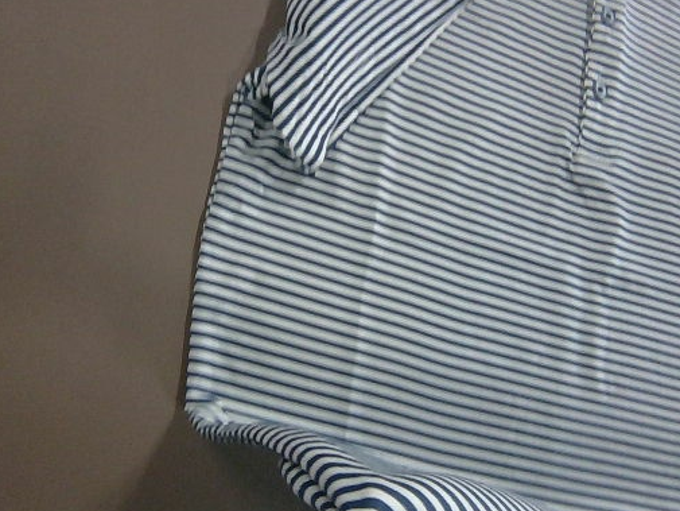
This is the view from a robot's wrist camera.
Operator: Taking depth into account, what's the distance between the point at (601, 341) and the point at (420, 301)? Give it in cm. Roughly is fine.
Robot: Around 13 cm
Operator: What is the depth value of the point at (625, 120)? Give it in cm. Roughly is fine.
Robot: Around 43 cm
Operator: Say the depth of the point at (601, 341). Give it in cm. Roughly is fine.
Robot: Around 40 cm
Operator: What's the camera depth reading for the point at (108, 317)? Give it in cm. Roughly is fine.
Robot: Around 29 cm
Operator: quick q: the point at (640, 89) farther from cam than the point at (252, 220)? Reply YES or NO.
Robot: YES
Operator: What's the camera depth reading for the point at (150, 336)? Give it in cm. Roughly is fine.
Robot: Around 30 cm
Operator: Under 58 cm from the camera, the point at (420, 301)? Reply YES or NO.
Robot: YES
